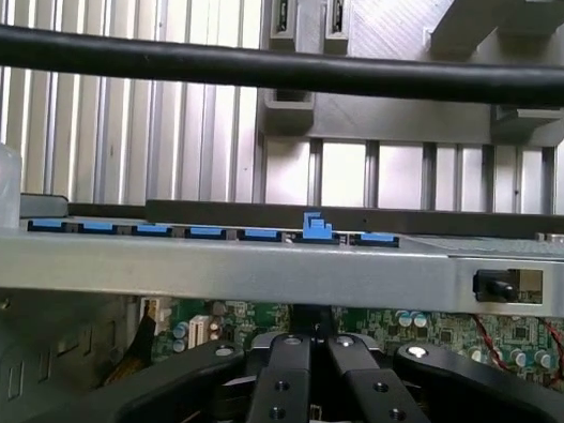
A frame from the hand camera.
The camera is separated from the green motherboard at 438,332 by 27.2 cm.
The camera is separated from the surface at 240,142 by 30.4 cm.
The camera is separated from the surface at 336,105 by 29.4 cm.
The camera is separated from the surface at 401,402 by 8.4 cm.
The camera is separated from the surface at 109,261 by 13.1 cm.
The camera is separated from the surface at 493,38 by 28.6 cm.
